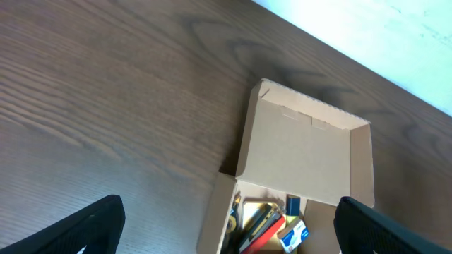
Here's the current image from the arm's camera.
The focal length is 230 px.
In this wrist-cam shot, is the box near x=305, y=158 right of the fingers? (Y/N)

Y

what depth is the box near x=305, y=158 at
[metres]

Close to 0.345 m.

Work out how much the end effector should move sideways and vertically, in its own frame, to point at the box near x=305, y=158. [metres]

It's 0.117 m to the right and 0.122 m down.

